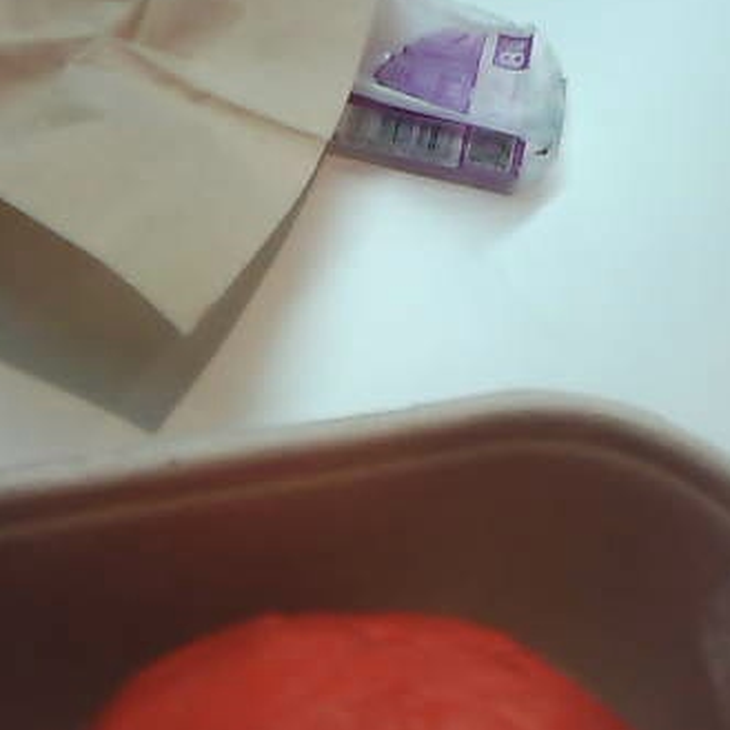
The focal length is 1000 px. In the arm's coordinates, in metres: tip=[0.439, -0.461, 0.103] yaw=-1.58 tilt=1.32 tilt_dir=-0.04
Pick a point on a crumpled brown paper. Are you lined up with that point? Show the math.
Crumpled brown paper: at (27, 41)
Spot straight below the gripper: (344, 692)
Offset right in the image ≈ -0.076 m
Offset up in the image ≈ 0.140 m
Image right, in the arm's axes = (cos(yaw), sin(yaw)) = (cos(-1.58), sin(-1.58)) = (-0.009, -1.000)
Image up, in the arm's axes = (-sin(yaw), cos(yaw)) = (1.000, -0.009)
Move = offset right × image right + offset up × image up = -0.076 × (-0.009, -1.000) + 0.140 × (1.000, -0.009) = (0.141, 0.075) m
New position = tip + move = (0.439, -0.461) + (0.141, 0.075) = (0.580, -0.386) m
Distance to move = √(0.141² + 0.075²) = 0.160 m
Lined up (within 0.02 m)? 0.160 ≥ 0.02, so no
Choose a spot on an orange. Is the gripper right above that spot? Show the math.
Orange: at (358, 726)
Spot straight below the gripper: (344, 692)
Offset right in the image ≈ 0.001 m
Offset up in the image ≈ -0.007 m
Image right, in the arm's axes = (cos(yaw), sin(yaw)) = (cos(-1.58), sin(-1.58)) = (-0.009, -1.000)
Image up, in the arm's axes = (-sin(yaw), cos(yaw)) = (1.000, -0.009)
Move = offset right × image right + offset up × image up = 0.001 × (-0.009, -1.000) + (-0.007) × (1.000, -0.009) = (-0.007, -0.001) m
New position = tip + move = (0.439, -0.461) + (-0.007, -0.001) = (0.432, -0.462) m
Distance to move = √((-0.007)² + (-0.001)²) = 0.007 m
Lined up (within 0.02 m)? 0.007 < 0.02, so yes
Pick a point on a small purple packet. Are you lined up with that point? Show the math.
Small purple packet: at (451, 105)
Spot straight below the gripper: (344, 692)
Offset right in the image ≈ 0.013 m
Offset up in the image ≈ 0.168 m
Image right, in the arm's axes = (cos(yaw), sin(yaw)) = (cos(-1.58), sin(-1.58)) = (-0.009, -1.000)
Image up, in the arm's axes = (-sin(yaw), cos(yaw)) = (1.000, -0.009)
Move = offset right × image right + offset up × image up = 0.013 × (-0.009, -1.000) + 0.168 × (1.000, -0.009) = (0.168, -0.015) m
New position = tip + move = (0.439, -0.461) + (0.168, -0.015) = (0.607, -0.476) m
Distance to move = √(0.168² + (-0.015)²) = 0.169 m
Lined up (within 0.02 m)? 0.169 ≥ 0.02, so no
